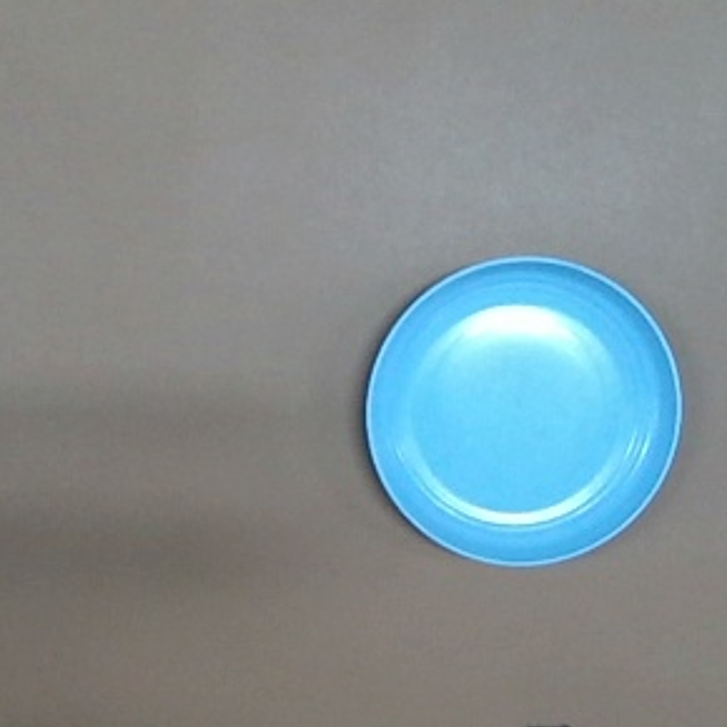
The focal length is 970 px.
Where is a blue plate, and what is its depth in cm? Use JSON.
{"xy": [527, 379], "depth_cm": 62.2}
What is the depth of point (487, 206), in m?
0.615
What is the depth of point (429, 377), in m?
0.624
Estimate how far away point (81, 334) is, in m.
0.634
